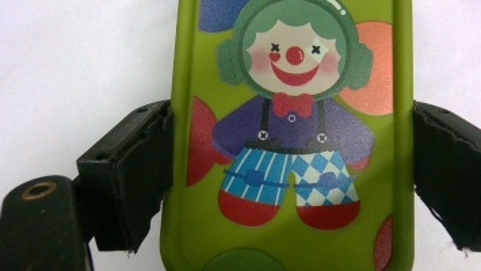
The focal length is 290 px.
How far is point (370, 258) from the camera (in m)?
0.079
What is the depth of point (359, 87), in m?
0.083
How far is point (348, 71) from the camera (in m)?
0.084
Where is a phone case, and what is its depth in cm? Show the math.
Location: (289, 199)
Opposite edges: (172, 107), (411, 107)
Apparent size = 411 − 172 = 239 px
Actual size ≈ 6.7 cm
Depth = focal length × actual size ÷ apparent size = 290 × 6.7 ÷ 239 = 8.1 cm
